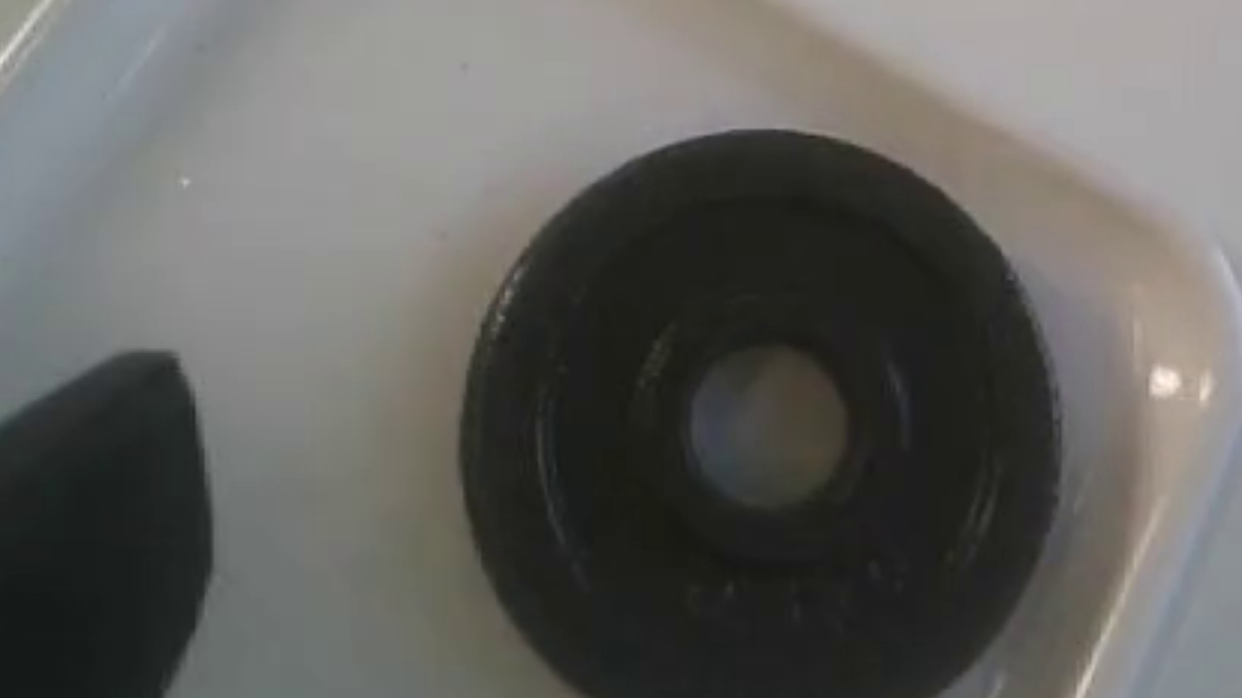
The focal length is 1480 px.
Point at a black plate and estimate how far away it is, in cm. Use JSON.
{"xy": [759, 434], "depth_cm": 23.3}
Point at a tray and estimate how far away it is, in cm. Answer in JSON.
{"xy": [326, 88], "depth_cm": 24.9}
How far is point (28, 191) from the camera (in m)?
0.238
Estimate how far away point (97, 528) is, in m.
0.093
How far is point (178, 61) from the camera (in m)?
0.247
